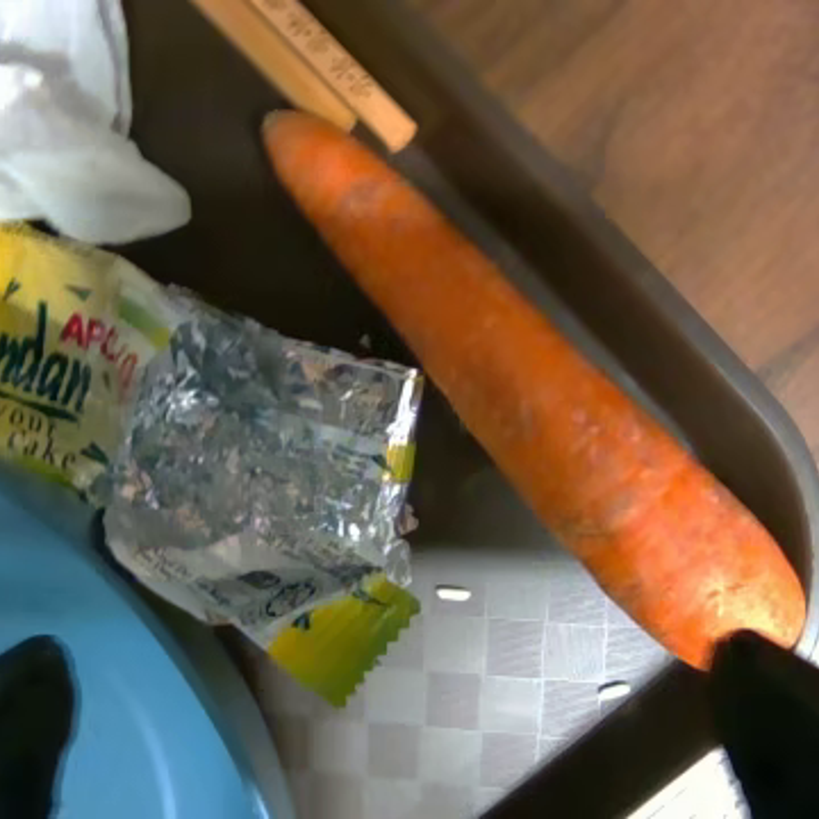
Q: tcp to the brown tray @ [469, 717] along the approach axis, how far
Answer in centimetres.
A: 4.2
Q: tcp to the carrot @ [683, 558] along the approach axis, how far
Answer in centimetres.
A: 2.9
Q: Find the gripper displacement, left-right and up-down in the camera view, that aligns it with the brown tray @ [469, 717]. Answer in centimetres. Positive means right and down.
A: [1.8, 5.6]
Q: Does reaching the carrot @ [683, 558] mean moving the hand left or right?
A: right
